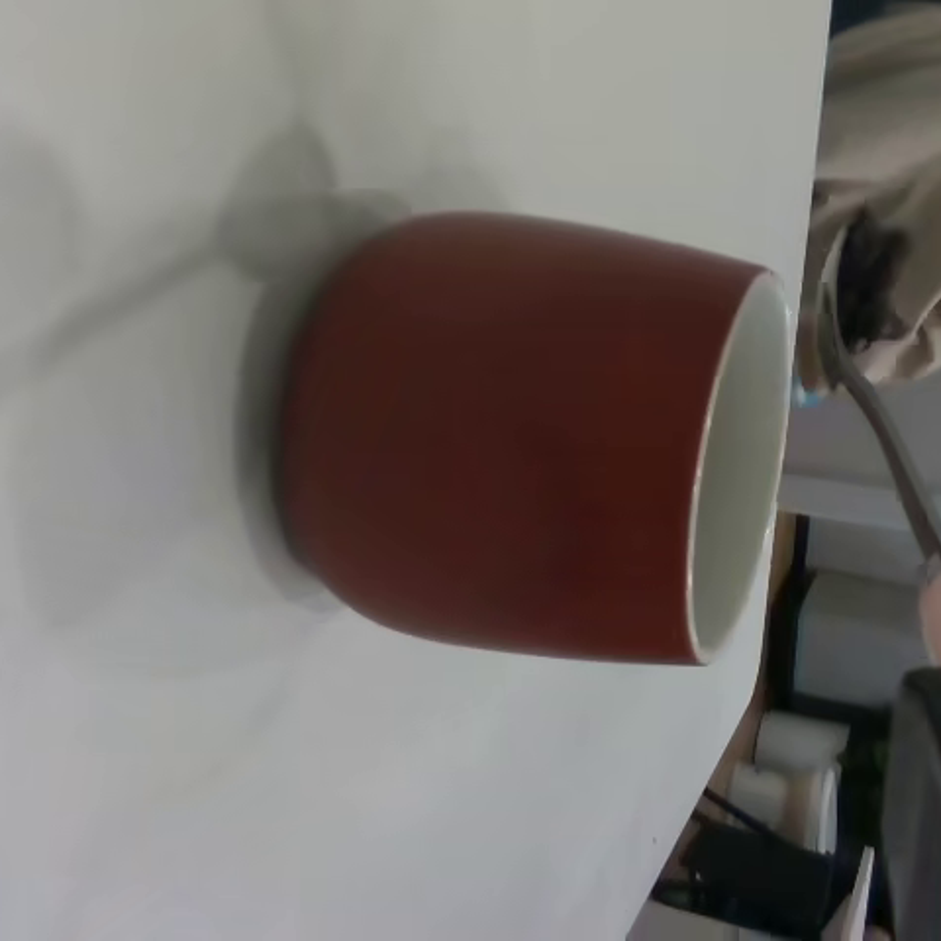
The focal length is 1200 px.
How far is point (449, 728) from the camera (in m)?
0.356
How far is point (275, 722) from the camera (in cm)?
26.5
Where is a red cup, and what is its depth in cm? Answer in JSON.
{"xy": [536, 412], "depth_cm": 22.2}
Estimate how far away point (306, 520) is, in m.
0.244
